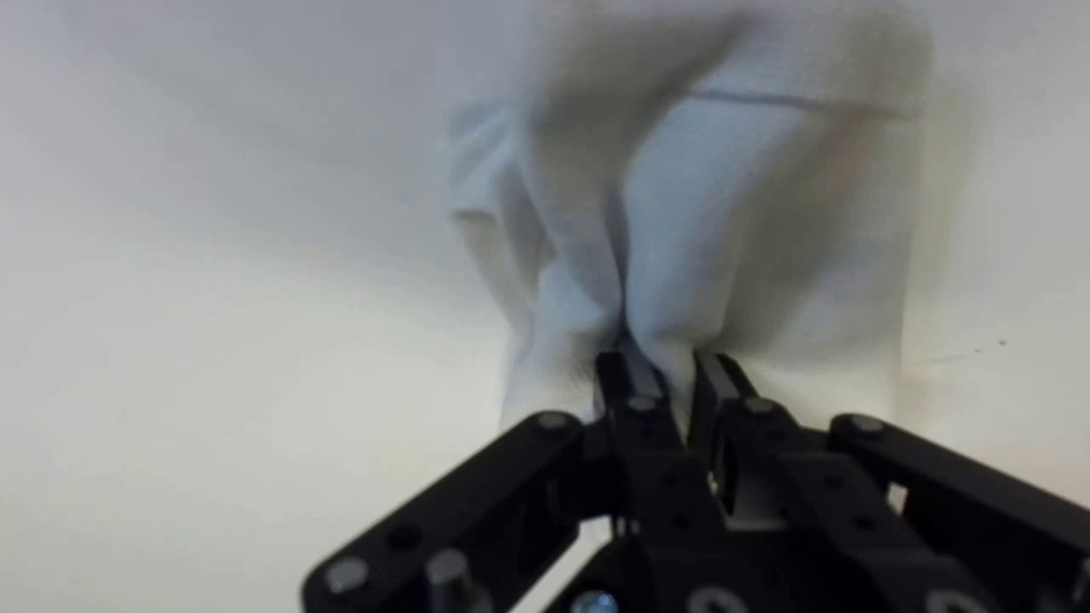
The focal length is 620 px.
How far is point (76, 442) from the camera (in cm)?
21.6
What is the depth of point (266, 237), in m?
0.17
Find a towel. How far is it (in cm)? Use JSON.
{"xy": [686, 133], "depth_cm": 15.0}
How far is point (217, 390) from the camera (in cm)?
20.4
